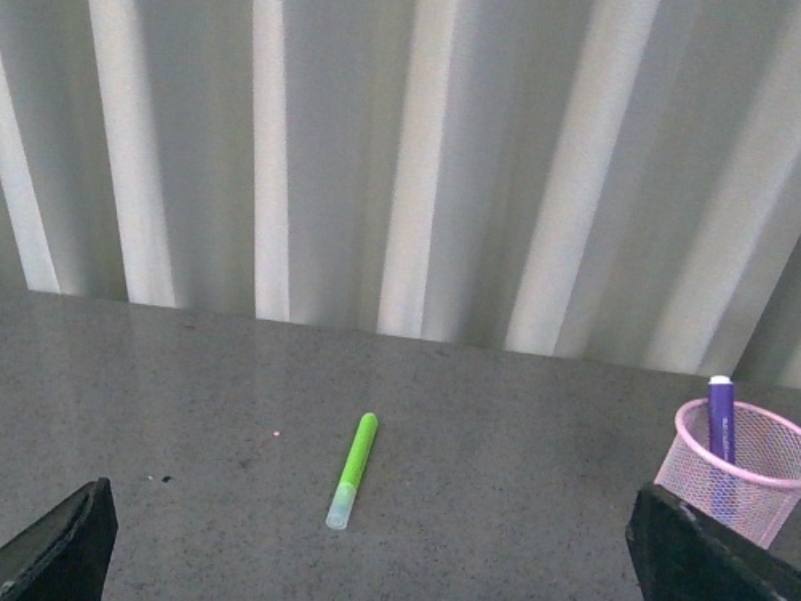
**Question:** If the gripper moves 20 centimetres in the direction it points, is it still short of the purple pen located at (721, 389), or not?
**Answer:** Yes.

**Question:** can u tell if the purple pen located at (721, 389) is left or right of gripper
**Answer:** Right.

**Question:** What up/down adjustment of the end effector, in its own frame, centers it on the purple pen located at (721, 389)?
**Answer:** Down: 16.0 centimetres.

